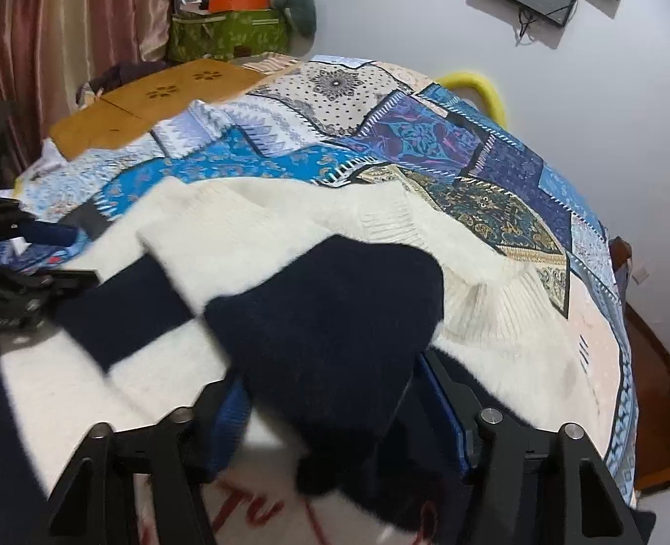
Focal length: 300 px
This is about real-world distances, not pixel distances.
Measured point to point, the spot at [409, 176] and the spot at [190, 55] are 154.5 centimeters apart.
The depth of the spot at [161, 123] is 35.9 centimeters.
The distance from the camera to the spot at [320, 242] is 17.0 centimeters.
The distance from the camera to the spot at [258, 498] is 9.2 centimeters.
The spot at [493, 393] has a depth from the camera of 14.9 centimeters.
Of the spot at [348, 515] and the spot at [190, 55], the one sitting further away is the spot at [190, 55].
